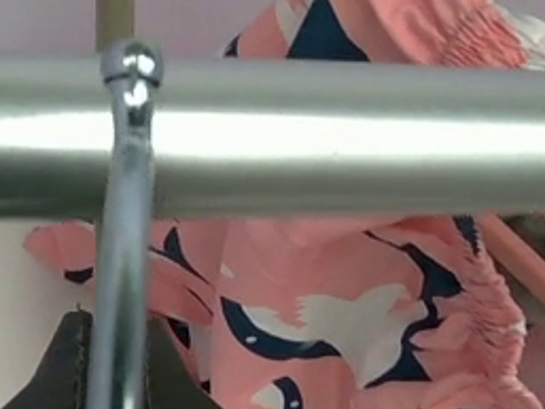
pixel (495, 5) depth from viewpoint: 0.253 m
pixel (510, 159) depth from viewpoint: 0.112 m
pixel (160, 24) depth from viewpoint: 0.540 m
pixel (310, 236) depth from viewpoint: 0.306 m
